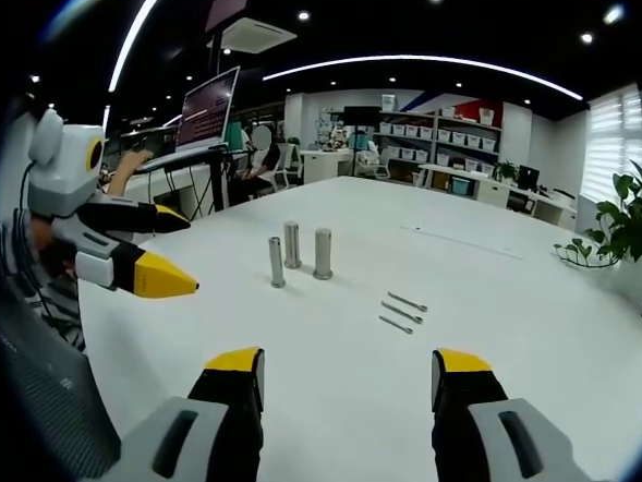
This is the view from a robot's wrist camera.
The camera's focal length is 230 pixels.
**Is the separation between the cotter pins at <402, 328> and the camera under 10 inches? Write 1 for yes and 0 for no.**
1

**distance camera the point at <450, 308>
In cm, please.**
24.1 centimeters.

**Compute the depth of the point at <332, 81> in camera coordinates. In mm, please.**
The camera is 4813 millimeters from the point at <332, 81>.

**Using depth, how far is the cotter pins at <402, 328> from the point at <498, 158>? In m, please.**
5.085 meters or so.

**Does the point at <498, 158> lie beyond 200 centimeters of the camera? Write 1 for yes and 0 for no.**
1

